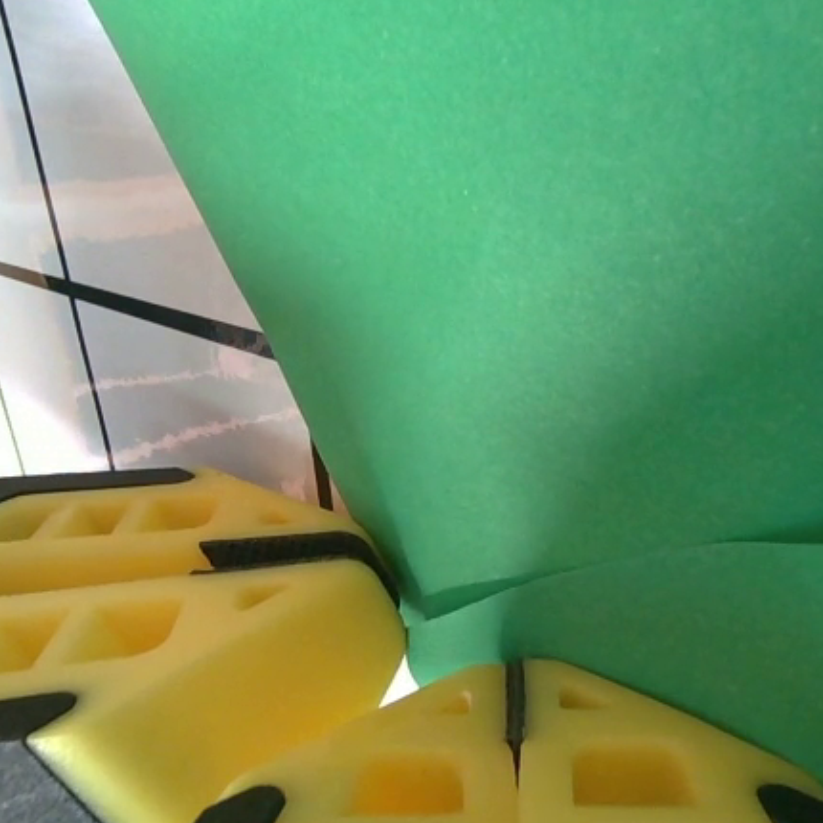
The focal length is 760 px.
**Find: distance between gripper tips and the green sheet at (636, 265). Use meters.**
approx. 0.057 metres

